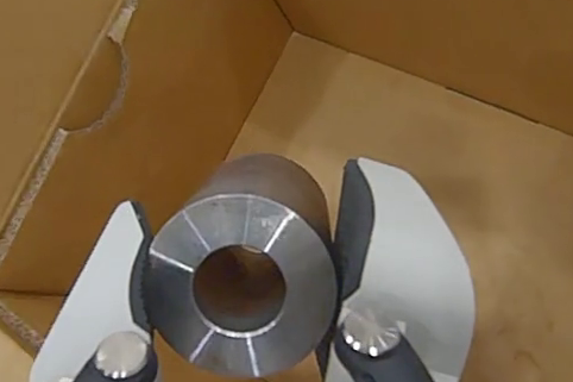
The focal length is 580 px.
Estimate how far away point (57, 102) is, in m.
0.271
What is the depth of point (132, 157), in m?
0.326
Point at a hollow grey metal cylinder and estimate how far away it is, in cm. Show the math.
Position in the image: (240, 285)
Edges: (148, 265), (334, 265)
Span in pixels = 334 - 148 = 186 px
Physical span: about 3.5 cm
Distance = focal length * physical span / span in pixels = 580 * 3.5 / 186 = 10.9 cm
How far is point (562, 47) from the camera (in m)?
0.245
